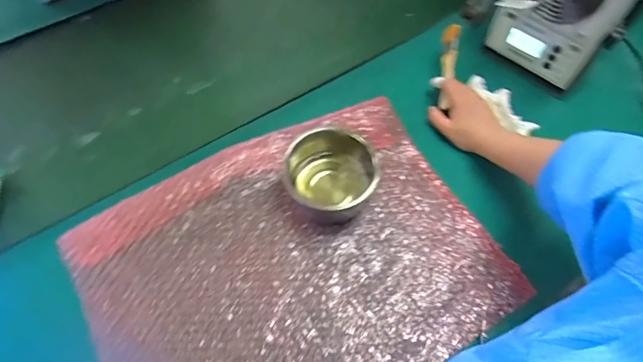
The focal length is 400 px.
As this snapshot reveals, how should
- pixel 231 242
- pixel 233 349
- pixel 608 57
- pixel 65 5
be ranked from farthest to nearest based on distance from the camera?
pixel 65 5 → pixel 608 57 → pixel 231 242 → pixel 233 349

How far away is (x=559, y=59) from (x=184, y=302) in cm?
67.4

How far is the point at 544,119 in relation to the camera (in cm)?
66.7

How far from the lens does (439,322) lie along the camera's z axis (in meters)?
0.491

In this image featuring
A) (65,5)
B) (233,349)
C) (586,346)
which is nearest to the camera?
(586,346)

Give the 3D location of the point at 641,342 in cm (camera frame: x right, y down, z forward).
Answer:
(17.4, 8.8, 21.8)

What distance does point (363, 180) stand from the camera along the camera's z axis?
571mm

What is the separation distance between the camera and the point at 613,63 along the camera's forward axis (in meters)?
0.677

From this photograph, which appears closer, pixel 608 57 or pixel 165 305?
pixel 165 305

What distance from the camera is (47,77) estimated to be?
83.2 cm

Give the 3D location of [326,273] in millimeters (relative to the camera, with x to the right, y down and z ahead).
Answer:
(7, 118, 522)

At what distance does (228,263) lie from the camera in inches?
20.95

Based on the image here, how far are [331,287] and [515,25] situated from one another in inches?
20.04

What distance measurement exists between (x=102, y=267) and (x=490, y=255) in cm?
49.5

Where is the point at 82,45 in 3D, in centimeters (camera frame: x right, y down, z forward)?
(-49.6, -28.1, 84.4)

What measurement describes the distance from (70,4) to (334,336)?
806 millimetres

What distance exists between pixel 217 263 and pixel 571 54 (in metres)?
0.626

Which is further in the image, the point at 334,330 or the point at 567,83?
the point at 567,83

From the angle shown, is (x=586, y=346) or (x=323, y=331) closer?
(x=586, y=346)

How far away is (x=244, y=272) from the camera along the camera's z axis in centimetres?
52.1

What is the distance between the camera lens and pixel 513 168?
59.5 cm

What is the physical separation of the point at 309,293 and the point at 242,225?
5.21 inches

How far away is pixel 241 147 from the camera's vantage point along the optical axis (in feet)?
1.955
